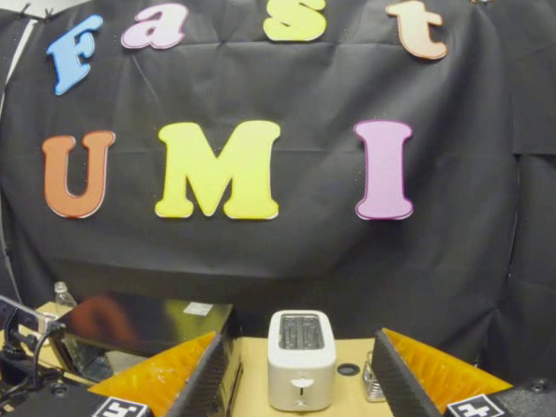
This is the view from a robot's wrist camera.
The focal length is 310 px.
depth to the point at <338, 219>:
786 millimeters
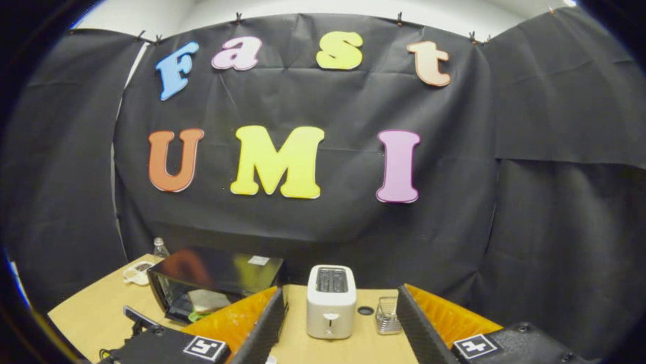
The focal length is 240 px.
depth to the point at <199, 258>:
563 millimeters
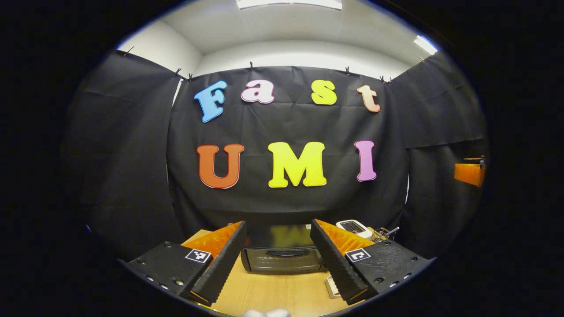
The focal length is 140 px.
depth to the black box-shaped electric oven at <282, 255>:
346 millimeters
